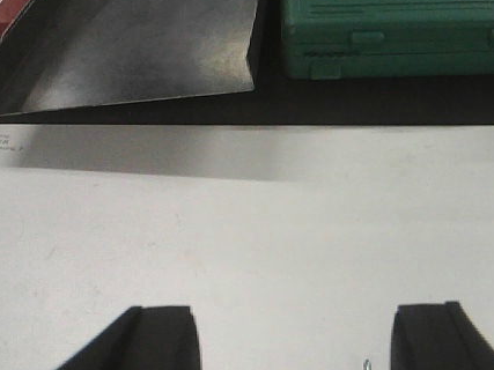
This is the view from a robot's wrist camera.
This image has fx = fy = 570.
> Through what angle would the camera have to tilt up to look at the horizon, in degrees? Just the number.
43
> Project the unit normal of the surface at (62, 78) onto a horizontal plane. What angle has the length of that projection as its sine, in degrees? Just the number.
9
